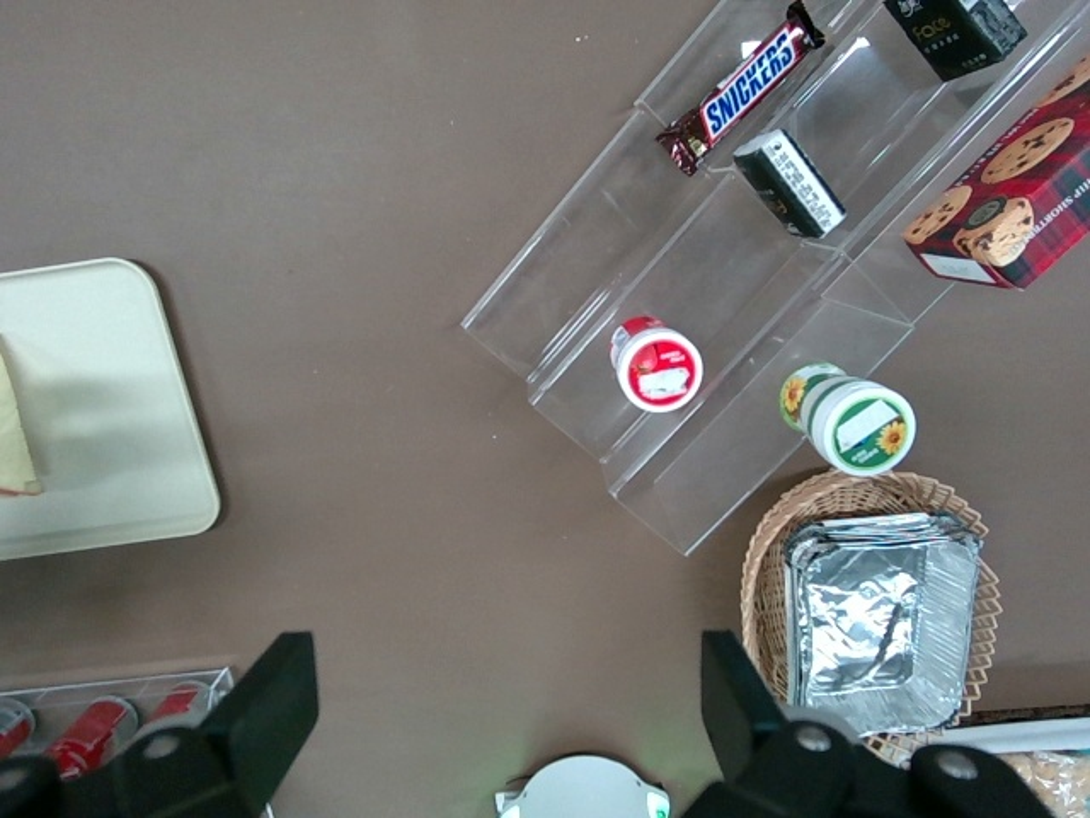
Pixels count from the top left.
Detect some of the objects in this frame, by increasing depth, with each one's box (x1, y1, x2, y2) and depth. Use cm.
- chocolate candy bar: [734, 130, 845, 239], 40.5 cm
- chocolate candy bar: [656, 0, 824, 176], 47.1 cm
- clear acrylic display rack: [463, 0, 1090, 554], 58.8 cm
- foil-covered tray: [785, 513, 981, 734], 61.5 cm
- wicker basket: [741, 472, 1001, 765], 63.7 cm

